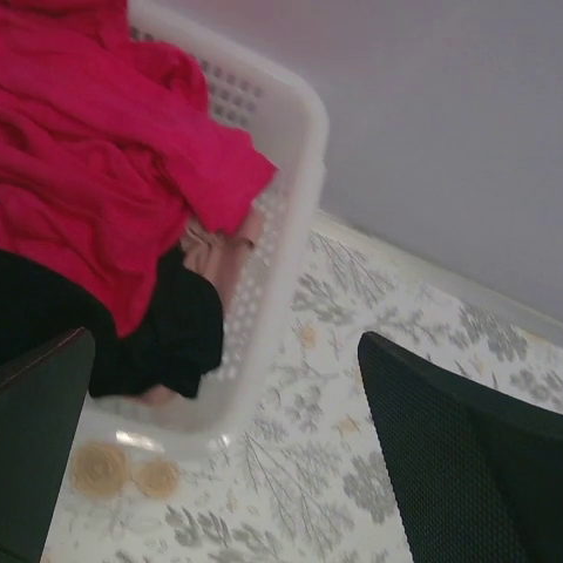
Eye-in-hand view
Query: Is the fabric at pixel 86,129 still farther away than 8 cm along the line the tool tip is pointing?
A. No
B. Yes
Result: B. Yes
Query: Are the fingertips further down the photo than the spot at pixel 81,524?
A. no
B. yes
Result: A. no
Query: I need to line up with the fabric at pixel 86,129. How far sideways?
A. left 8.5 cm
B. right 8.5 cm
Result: A. left 8.5 cm
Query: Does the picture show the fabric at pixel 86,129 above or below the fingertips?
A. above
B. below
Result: A. above
